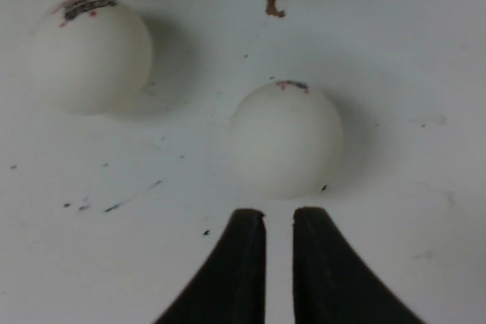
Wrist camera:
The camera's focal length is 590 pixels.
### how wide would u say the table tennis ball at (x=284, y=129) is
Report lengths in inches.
1.5 inches

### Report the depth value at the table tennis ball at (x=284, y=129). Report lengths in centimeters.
19.4 centimeters

